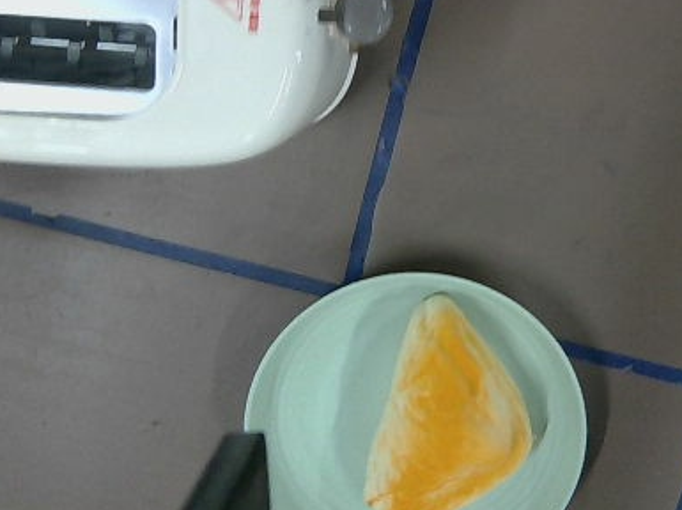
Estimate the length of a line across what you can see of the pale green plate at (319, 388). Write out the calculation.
Actual size ≈ 19.5 cm
Opposite edges: (245, 423), (585, 423)
Size in pixels = 585 − 245 = 340 px
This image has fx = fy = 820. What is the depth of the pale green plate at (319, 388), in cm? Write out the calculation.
Distance = focal length × actual size ÷ size in pixels = 820 × 19.5 ÷ 340 = 47.0 cm
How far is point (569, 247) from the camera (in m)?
0.479
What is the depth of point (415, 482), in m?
0.450
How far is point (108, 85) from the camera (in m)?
0.310
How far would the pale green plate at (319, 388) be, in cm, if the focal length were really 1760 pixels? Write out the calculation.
Distance = focal length × actual size ÷ size in pixels = 1760 × 19.5 ÷ 340 = 100.9 cm
